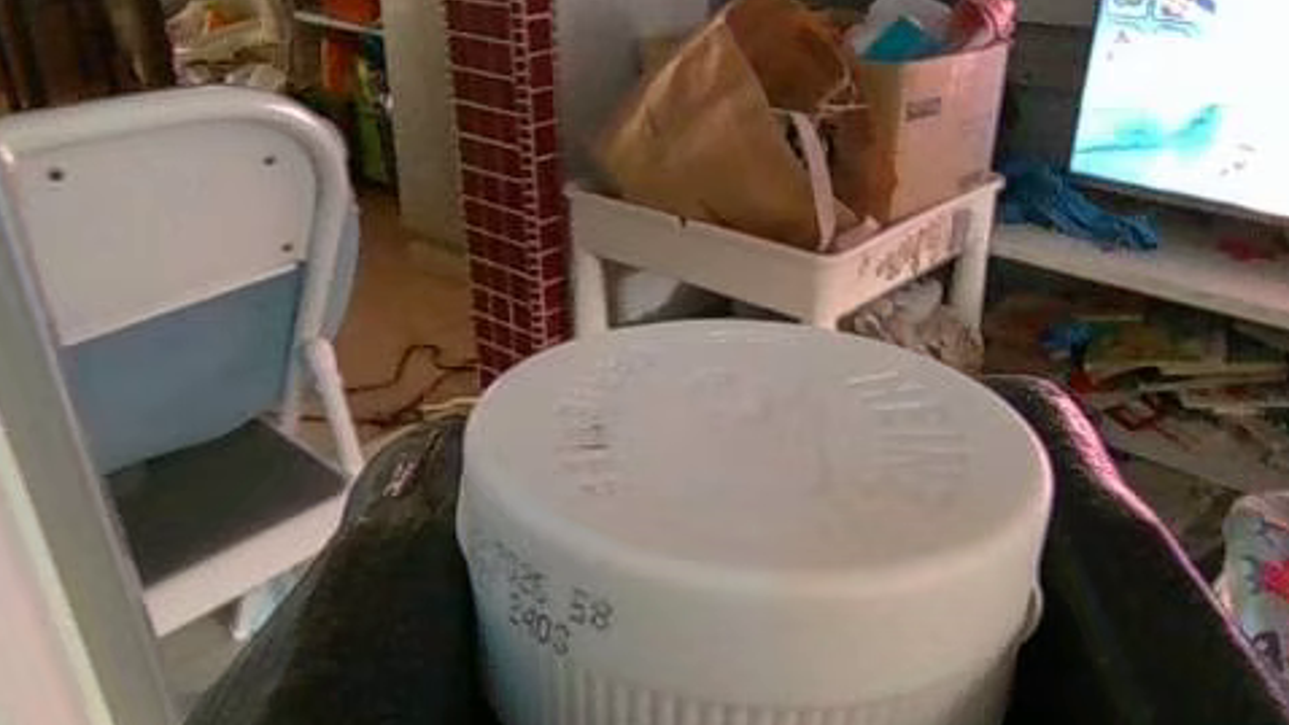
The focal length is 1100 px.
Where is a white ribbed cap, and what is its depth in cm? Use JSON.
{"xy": [751, 540], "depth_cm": 6.0}
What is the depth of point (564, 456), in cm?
6.7
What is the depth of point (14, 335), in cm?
52.0
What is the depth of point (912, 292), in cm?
149.0
